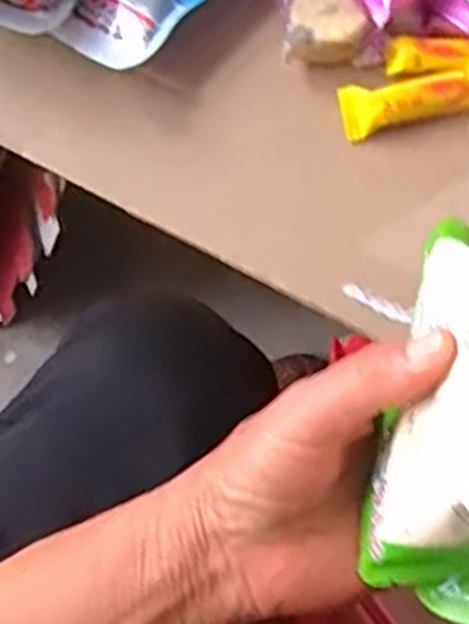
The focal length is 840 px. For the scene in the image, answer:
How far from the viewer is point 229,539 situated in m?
0.30

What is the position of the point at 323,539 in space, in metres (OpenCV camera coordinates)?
(0.032, 0.080, 0.307)

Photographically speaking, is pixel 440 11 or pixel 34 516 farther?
pixel 440 11

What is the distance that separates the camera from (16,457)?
1.151 feet

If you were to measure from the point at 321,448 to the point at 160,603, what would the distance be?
3.12 inches

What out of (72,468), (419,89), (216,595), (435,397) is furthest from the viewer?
(419,89)

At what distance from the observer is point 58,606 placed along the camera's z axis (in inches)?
12.03

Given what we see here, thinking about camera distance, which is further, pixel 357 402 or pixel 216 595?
pixel 216 595

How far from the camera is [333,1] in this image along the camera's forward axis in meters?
0.42

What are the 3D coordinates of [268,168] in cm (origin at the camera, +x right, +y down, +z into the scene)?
(1.8, -7.5, 43.3)

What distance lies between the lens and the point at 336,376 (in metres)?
0.28

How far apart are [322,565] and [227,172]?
209mm

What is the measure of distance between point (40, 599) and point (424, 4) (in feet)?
1.07

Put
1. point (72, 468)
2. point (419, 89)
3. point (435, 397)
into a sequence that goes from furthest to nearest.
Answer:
point (419, 89) > point (72, 468) > point (435, 397)

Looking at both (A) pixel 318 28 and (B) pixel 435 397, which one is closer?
(B) pixel 435 397

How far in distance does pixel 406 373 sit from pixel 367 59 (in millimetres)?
221

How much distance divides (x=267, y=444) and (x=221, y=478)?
0.02 m

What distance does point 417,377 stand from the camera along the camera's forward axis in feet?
0.88

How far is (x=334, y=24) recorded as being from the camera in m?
0.42

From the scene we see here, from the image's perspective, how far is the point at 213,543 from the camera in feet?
1.00

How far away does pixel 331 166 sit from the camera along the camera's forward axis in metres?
0.42

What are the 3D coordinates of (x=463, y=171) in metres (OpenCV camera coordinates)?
(0.115, -0.070, 0.411)

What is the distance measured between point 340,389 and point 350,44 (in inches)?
8.50
